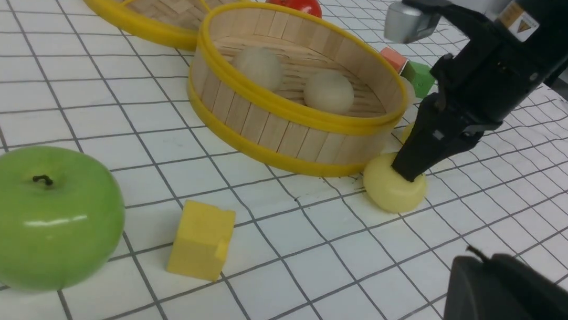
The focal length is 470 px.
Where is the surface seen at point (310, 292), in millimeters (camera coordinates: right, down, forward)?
(19, 93, 332)

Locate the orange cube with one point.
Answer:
[392,58]

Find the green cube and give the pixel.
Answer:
(419, 76)

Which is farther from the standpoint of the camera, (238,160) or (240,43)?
(240,43)

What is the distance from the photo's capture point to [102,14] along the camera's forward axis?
52.0 cm

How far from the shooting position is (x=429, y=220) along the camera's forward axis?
44.5cm

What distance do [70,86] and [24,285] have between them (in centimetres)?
21.5

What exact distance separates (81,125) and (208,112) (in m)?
0.106

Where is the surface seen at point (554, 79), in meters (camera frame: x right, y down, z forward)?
(0.619, -0.186, 1.078)

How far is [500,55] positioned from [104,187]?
10.66 inches

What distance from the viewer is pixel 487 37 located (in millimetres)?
328

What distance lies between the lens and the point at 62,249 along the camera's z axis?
0.243 metres

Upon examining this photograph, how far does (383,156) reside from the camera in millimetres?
424

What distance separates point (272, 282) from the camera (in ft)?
1.079

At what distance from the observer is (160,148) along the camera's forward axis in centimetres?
39.6

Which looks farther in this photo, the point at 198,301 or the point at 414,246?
the point at 414,246

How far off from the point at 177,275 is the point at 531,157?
1.707 ft

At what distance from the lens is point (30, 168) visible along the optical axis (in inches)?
9.87

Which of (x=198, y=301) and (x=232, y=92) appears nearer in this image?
(x=198, y=301)
